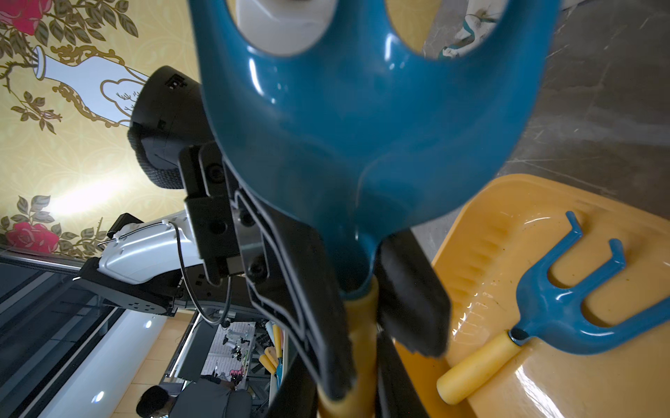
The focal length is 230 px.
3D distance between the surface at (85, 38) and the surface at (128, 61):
76 mm.
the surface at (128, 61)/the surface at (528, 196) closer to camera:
The surface at (528, 196).
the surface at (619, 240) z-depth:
176 mm.
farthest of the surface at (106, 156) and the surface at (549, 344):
The surface at (106, 156).
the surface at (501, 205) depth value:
228 mm.
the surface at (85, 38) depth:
478 mm.
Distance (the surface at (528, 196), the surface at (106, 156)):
831 mm.
